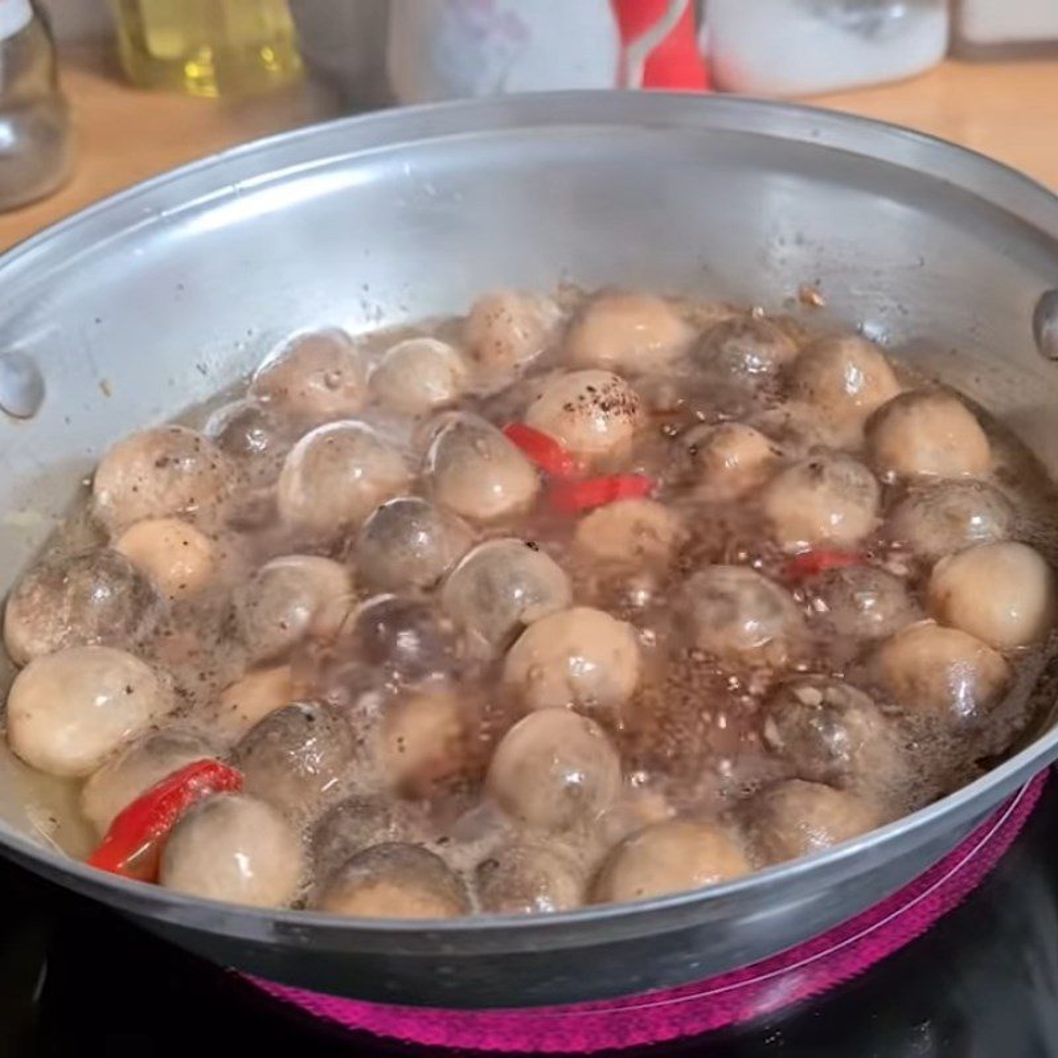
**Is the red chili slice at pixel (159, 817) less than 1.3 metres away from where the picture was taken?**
yes

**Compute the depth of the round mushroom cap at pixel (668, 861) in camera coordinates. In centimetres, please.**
50.6 centimetres

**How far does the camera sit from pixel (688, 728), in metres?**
0.556 metres

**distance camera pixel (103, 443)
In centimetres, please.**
65.9 centimetres

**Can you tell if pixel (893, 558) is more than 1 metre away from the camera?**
no

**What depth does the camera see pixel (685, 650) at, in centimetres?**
57.4 centimetres

